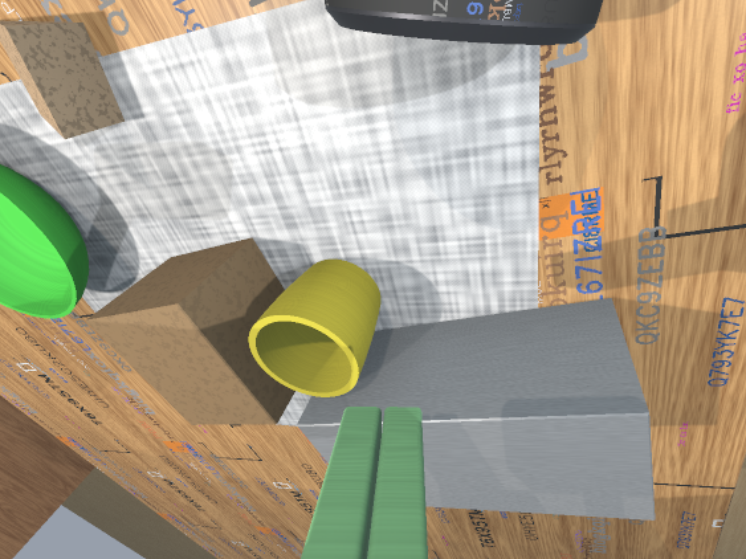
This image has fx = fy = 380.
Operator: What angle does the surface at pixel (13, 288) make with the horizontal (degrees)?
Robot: 63
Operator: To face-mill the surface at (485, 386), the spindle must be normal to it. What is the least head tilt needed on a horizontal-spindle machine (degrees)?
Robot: 0
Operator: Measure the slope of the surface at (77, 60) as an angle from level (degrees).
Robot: 90
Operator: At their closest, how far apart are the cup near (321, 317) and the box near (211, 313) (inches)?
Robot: 0.4
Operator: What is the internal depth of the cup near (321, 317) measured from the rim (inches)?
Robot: 2.2
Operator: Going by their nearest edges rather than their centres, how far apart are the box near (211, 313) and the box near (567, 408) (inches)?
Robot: 1.0
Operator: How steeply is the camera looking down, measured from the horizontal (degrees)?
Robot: 50
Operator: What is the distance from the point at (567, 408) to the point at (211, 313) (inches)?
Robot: 7.7
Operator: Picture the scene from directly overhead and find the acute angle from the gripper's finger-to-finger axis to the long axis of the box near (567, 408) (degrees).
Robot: 21
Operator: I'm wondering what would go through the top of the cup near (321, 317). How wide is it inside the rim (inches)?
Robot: 2.3
